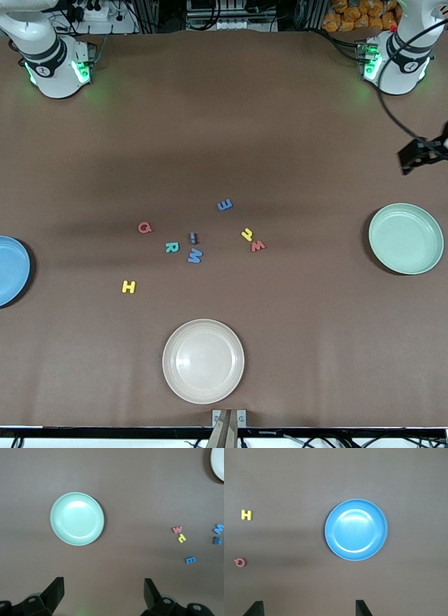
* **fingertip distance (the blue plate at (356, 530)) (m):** 0.390
